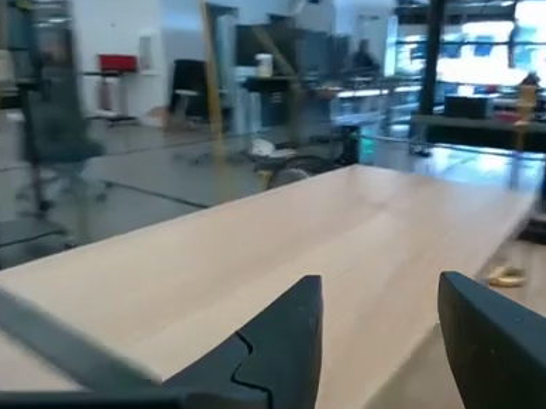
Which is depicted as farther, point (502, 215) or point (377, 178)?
point (377, 178)

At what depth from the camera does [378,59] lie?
483.9 cm

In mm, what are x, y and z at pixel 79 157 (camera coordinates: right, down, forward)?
(-1381, -342, 3514)

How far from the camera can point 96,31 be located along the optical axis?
5.130 metres

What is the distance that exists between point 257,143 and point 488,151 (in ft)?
13.128

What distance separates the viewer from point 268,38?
429.2cm

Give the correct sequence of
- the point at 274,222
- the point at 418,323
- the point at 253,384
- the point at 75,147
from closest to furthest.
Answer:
the point at 253,384 < the point at 418,323 < the point at 274,222 < the point at 75,147

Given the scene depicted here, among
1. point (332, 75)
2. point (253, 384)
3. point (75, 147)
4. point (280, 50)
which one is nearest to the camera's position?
point (253, 384)

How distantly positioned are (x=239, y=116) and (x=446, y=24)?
400.1cm

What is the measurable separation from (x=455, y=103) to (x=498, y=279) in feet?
2.145

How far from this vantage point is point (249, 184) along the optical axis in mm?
4133

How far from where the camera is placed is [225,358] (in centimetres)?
6.7

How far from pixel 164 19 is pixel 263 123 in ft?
5.041

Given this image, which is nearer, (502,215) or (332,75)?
(502,215)

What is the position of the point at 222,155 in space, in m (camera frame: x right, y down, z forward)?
(-0.527, -0.523, 5.038)

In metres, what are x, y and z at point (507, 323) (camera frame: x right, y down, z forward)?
(0.039, 0.020, 0.071)

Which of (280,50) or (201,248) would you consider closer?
(201,248)

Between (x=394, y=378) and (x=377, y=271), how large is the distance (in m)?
0.086

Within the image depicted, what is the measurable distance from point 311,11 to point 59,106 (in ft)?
8.883

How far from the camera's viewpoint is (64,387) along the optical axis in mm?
164

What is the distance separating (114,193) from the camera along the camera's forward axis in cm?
394.0

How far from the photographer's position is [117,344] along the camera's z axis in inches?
7.38

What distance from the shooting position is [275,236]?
29.8 centimetres
